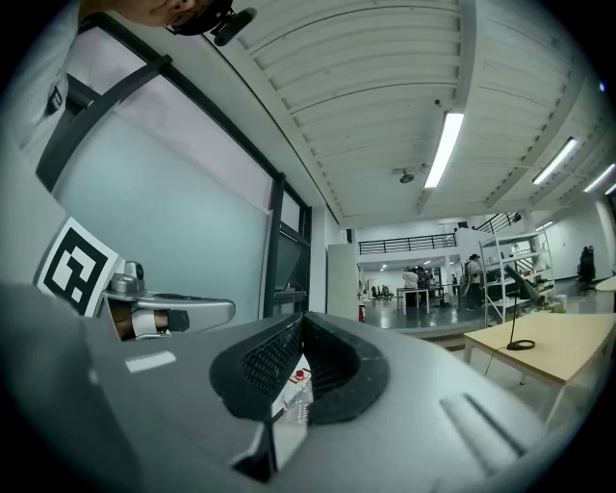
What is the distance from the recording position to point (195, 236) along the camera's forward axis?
0.842m

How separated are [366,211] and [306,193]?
66.92 inches

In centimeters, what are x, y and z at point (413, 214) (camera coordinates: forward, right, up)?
(280.0, 242.5, 61.2)

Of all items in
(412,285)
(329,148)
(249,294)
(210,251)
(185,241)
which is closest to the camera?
(185,241)

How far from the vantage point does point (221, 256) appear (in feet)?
3.361

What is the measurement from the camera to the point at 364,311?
3.114m

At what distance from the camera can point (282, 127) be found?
1.193 m

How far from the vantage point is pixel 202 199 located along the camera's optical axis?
0.893 metres

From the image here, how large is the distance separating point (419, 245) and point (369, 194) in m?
4.621

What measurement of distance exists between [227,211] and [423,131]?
226.6 cm

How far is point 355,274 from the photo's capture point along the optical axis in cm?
190.6

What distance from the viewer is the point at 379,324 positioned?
2.894 m

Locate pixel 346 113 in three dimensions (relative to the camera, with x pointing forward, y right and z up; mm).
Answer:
(1171, 414, 1315)

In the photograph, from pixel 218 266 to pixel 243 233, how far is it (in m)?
0.368

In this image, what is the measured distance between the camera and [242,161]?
1.253m

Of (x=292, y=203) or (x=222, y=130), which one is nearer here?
(x=222, y=130)

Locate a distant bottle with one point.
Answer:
[295,383]

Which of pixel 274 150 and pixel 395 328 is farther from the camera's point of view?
pixel 395 328
